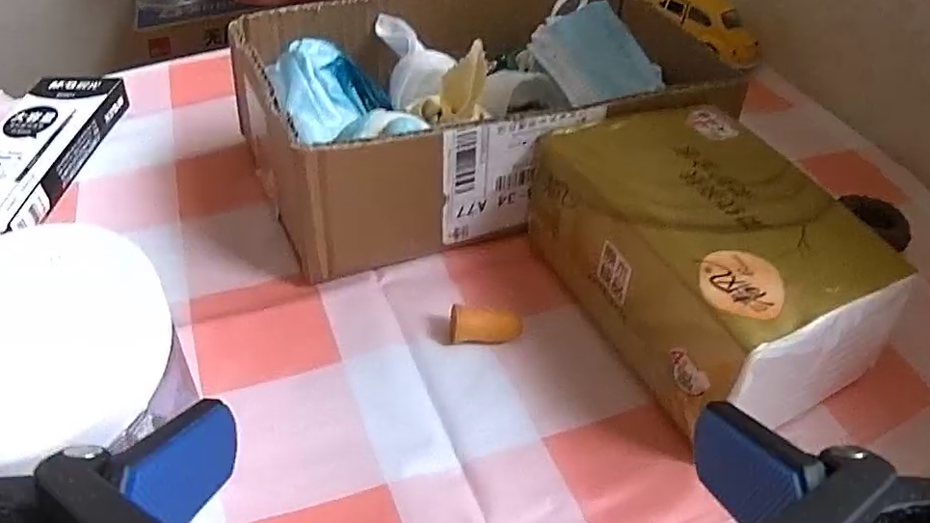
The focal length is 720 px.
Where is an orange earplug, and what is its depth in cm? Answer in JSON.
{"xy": [483, 324], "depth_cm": 27.2}
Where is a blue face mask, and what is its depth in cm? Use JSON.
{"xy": [597, 52], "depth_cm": 34.1}
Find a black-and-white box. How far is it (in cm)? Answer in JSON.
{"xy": [21, 159], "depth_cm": 33.6}
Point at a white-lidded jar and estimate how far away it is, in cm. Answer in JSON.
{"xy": [29, 350], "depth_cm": 17.7}
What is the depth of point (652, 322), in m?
0.244
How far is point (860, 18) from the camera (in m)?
0.412
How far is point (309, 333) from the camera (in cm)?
28.0
